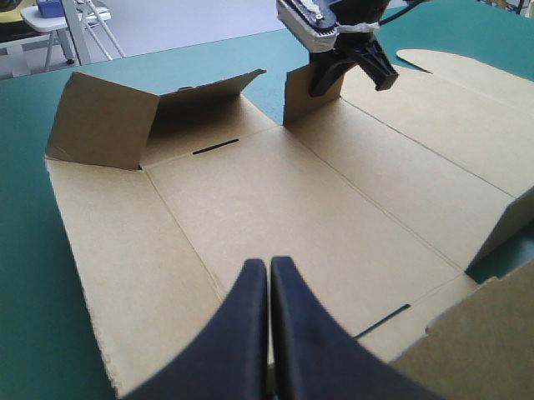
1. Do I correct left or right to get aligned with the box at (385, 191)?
right
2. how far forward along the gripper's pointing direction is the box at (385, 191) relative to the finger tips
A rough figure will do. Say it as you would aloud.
twenty-nine centimetres
